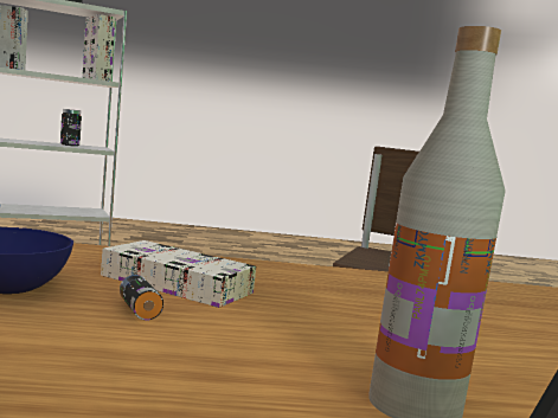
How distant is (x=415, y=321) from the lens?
0.462 metres

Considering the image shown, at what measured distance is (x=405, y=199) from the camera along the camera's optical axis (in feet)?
1.548

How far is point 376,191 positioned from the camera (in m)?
2.337

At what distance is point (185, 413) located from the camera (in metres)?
0.437

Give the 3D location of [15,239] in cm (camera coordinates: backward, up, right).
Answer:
(-73.4, -3.8, -32.6)

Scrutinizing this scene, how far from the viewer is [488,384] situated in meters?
0.573

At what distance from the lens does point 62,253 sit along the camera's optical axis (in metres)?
0.657

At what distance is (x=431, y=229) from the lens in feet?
1.485

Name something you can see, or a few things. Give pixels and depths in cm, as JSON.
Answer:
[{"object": "bowl", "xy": [6, 267], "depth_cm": 61.2}, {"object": "battery", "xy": [141, 297], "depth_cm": 61.8}, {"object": "bottle", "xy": [442, 251], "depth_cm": 45.1}, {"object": "box", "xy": [180, 271], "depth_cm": 71.7}]

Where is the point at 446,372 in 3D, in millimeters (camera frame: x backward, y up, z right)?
(-463, -124, 126)

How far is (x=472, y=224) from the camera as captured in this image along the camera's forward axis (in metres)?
0.448
